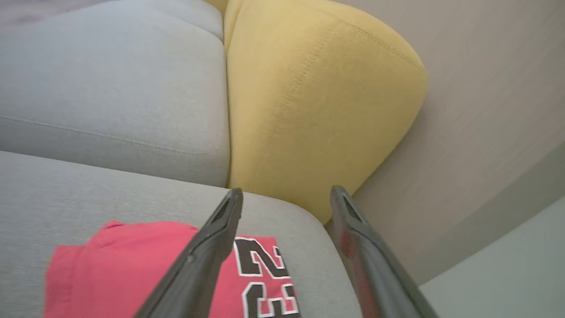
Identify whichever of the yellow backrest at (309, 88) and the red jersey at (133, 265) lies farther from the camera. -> yellow backrest
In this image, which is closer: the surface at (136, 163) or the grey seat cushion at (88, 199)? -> grey seat cushion at (88, 199)
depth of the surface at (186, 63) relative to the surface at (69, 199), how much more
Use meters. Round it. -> 0.46
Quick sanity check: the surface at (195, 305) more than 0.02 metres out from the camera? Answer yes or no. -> yes
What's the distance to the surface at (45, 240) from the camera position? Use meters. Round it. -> 0.19
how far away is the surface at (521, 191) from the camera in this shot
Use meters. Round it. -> 0.32
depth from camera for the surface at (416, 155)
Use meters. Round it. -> 0.44
